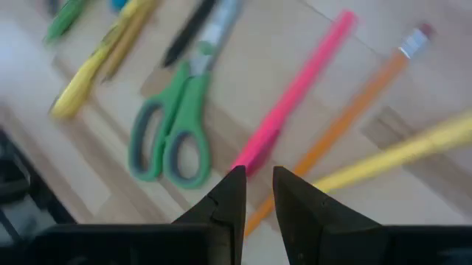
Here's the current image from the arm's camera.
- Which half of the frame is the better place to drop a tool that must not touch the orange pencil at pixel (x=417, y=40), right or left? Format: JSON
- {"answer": "left"}
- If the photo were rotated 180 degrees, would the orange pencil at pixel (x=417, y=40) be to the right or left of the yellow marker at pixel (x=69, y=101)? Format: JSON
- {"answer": "left"}
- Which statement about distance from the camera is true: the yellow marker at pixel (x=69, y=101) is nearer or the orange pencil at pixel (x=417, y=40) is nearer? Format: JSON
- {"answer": "the orange pencil is nearer"}
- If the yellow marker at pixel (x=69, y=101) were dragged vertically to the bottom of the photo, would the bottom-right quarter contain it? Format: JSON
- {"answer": "no"}
